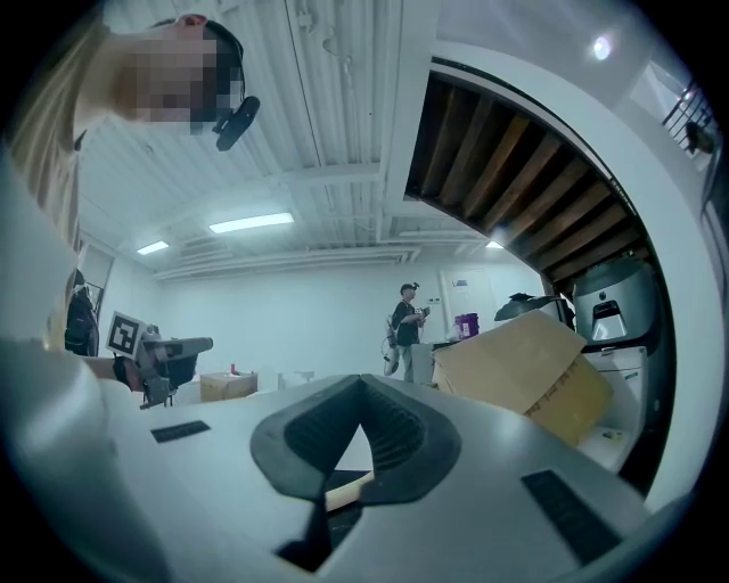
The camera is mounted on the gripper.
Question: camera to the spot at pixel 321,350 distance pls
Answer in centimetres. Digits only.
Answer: 270.4

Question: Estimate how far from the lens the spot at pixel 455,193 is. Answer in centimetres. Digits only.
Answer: 156.6

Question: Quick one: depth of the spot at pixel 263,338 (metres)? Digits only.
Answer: 2.749

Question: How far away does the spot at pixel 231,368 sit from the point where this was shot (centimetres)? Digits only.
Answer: 223.2

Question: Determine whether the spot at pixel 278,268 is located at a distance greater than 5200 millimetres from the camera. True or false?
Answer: false

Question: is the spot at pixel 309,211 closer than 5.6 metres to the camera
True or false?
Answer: true

